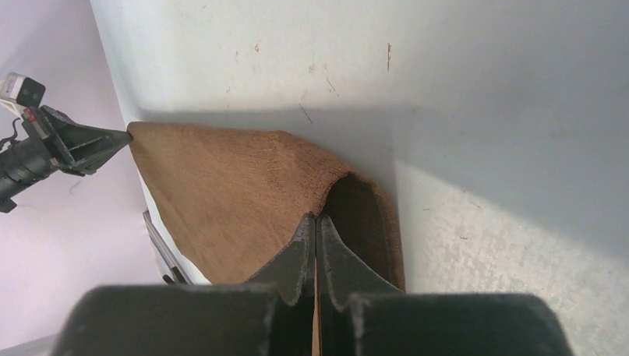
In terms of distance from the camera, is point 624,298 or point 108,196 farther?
point 108,196

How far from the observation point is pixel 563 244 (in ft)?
0.347

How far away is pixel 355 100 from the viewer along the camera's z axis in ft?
0.519

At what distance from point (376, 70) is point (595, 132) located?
81mm

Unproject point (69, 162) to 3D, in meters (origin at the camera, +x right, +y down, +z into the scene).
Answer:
(-0.343, -0.022, 0.473)

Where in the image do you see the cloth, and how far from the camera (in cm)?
(229, 195), 28.9 cm

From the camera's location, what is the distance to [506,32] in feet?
0.329

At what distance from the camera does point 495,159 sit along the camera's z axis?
0.378ft

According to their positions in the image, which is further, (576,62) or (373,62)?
(373,62)

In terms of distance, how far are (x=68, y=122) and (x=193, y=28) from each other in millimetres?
332

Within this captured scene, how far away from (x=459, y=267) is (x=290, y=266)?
8.8cm

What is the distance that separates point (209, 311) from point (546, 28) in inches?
4.36

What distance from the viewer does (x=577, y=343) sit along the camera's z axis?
11.2 centimetres

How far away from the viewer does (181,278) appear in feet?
2.220

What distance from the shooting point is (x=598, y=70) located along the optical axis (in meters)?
0.086

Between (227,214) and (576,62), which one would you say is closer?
(576,62)

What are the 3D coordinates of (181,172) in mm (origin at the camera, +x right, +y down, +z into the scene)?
(-148, -6, 377)

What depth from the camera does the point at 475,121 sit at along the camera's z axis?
0.117 metres
